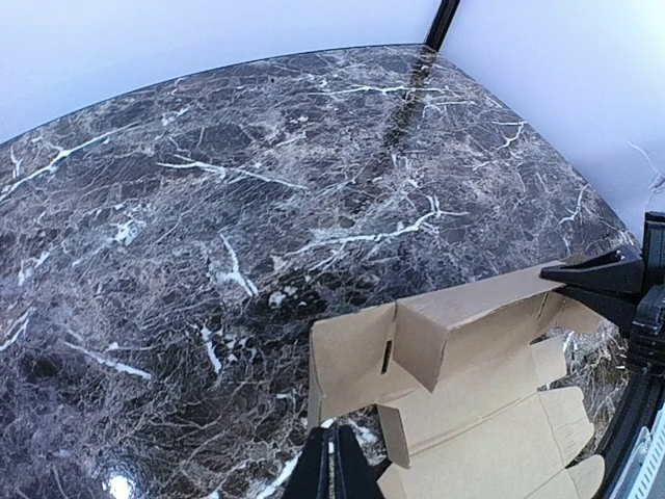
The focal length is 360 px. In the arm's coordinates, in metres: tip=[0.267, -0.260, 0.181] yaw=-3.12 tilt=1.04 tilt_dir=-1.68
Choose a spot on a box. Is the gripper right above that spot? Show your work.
Box: pixel (470, 399)
Going straight down, the gripper lands at: (281, 456)
Gap right in the picture ≈ 0.157 m
Gap up in the picture ≈ 0.042 m
Picture right, in the arm's axes = (cos(yaw), sin(yaw)) = (cos(-3.12), sin(-3.12)) = (-1.000, -0.022)
Picture up, in the arm's axes = (-sin(yaw), cos(yaw)) = (0.022, -1.000)
Move = gap right × picture right + gap up × picture up = 0.157 × (-1.000, -0.022) + 0.042 × (0.022, -1.000) = (-0.156, -0.045) m
New position = tip + move = (0.267, -0.260) + (-0.156, -0.045) = (0.111, -0.305) m
Length of the move = √((-0.156)² + (-0.045)²) = 0.162 m
Lined up (within 0.02 m)? 0.162 ≥ 0.02, so no
